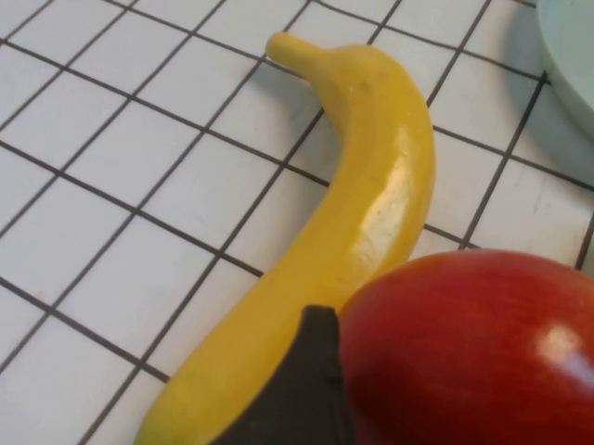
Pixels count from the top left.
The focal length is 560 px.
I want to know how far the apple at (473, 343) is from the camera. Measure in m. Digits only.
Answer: 0.098
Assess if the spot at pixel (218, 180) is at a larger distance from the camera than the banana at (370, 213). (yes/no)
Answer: Yes.
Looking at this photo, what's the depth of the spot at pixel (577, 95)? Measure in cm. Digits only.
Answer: 21.9
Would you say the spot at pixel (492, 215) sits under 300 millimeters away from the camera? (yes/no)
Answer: Yes.
